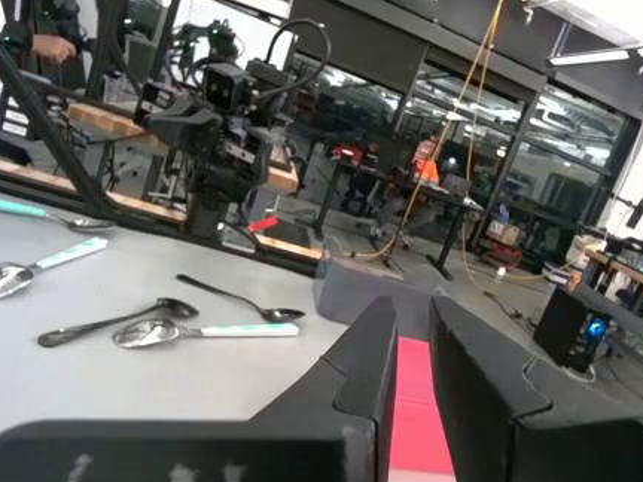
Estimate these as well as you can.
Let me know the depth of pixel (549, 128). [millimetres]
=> 4692
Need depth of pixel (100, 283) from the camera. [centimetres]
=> 55.3
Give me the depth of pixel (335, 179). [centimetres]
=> 439.2
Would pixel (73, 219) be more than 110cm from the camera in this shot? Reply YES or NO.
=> NO.
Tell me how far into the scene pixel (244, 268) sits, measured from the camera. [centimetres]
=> 73.7
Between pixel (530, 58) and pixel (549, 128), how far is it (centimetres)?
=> 72.6
